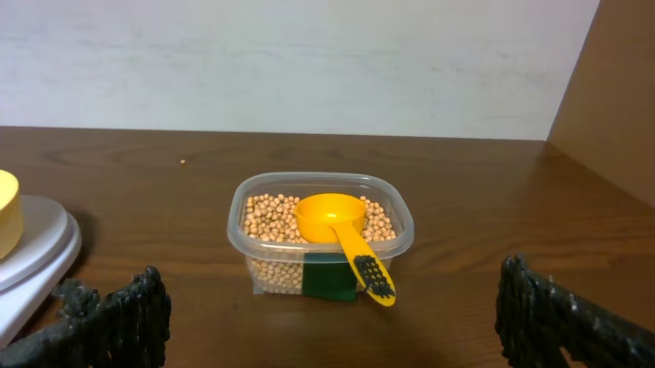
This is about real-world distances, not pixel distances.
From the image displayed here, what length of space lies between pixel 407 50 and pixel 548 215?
341 millimetres

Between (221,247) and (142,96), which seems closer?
(221,247)

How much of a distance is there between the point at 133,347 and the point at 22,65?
0.647 m

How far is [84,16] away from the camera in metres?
0.492

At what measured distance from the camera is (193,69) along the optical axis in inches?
21.67

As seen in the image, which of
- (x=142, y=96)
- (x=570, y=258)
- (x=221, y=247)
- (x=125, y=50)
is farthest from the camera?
(x=142, y=96)

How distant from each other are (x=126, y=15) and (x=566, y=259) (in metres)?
0.681

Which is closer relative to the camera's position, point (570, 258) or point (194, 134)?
point (570, 258)

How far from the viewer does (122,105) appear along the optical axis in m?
0.564

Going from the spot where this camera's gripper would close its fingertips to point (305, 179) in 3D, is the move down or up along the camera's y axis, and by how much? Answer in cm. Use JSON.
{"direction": "up", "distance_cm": 3.8}

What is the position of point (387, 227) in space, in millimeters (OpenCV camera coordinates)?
(59, 43, 312)

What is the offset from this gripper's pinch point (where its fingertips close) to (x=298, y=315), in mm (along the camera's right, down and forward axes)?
(-22, 81, 193)

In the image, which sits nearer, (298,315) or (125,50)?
(298,315)

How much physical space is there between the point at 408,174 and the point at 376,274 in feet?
1.068

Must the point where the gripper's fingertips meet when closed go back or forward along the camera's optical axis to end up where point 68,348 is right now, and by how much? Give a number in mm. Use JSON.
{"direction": "back", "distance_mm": 31}

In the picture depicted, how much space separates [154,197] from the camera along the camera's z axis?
16.45 inches

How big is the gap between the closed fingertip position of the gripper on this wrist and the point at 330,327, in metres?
0.205

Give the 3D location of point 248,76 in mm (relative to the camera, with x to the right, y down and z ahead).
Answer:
(-130, -182, 567)

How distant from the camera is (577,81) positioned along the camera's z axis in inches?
24.11

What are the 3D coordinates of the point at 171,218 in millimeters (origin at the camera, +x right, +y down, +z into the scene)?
(-178, 42, 386)

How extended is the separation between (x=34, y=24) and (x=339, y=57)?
1.521 feet

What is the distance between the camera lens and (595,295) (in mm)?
331

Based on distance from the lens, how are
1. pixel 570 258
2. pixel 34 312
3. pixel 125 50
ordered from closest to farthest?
1. pixel 34 312
2. pixel 570 258
3. pixel 125 50

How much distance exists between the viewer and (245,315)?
284 millimetres

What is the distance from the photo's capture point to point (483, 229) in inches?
16.25

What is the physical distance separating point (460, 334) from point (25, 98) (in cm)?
71.1

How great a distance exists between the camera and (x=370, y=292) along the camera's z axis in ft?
0.675
